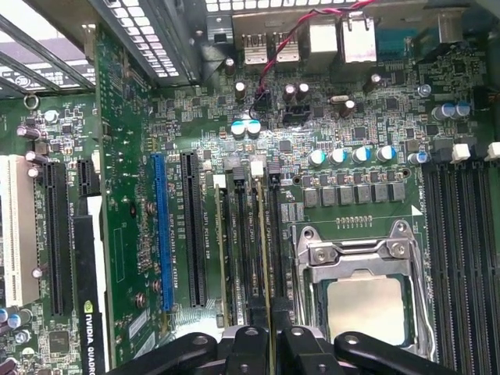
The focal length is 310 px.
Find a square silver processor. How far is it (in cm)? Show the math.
Location: (365, 305)
Edges: (327, 312), (404, 309)
Apparent span = √((404 − 327)² + (312 − 309)²) = 77 px
True span ≈ 4.4 cm
Depth = focal length × true span ÷ apparent span = 310 × 4.4 ÷ 77 = 17.7 cm
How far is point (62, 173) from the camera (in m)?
0.186
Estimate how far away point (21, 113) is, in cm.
18.8
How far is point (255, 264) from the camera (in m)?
0.184
